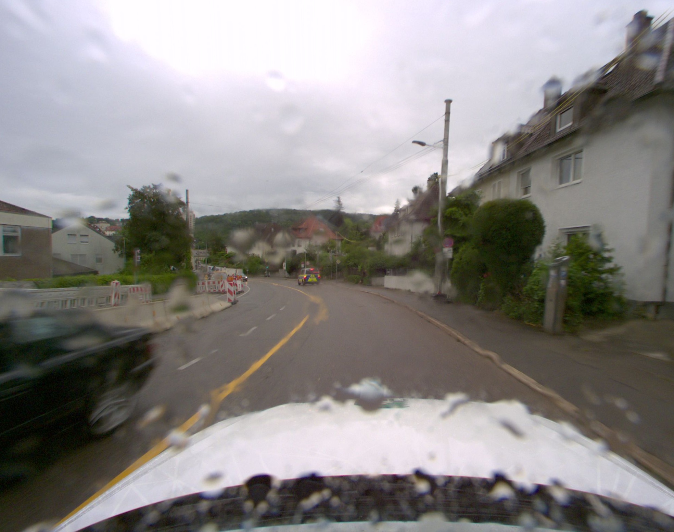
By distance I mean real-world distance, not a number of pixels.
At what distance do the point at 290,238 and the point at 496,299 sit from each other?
225 feet

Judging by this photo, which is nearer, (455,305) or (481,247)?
(481,247)

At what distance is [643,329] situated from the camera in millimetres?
6679

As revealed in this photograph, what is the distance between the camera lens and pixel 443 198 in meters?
16.1

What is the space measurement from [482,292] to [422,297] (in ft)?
15.8

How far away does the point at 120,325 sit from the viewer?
14.0 feet

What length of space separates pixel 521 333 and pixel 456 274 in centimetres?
793

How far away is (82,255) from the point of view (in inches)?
2047

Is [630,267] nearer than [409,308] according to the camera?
Yes

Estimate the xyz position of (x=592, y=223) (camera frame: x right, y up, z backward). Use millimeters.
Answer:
(8457, 1399, -10036)

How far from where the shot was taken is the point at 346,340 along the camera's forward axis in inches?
296

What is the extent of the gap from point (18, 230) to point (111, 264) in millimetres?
28662

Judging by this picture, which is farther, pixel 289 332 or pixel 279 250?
pixel 279 250

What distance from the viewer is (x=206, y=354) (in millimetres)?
6737

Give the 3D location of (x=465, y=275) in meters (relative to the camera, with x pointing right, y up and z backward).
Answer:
(5.46, -0.38, -13.43)

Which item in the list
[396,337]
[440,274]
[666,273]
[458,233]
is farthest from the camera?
[440,274]

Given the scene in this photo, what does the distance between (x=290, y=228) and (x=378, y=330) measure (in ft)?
239

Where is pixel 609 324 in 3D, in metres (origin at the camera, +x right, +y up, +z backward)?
(6.46, -1.37, -7.11)

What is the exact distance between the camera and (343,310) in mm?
13489

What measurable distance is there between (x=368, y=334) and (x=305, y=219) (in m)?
73.5

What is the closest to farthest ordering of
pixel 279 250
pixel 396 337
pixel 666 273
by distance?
1. pixel 396 337
2. pixel 666 273
3. pixel 279 250

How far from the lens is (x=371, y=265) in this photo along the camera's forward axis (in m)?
32.9

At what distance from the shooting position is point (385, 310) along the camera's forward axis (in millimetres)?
12777
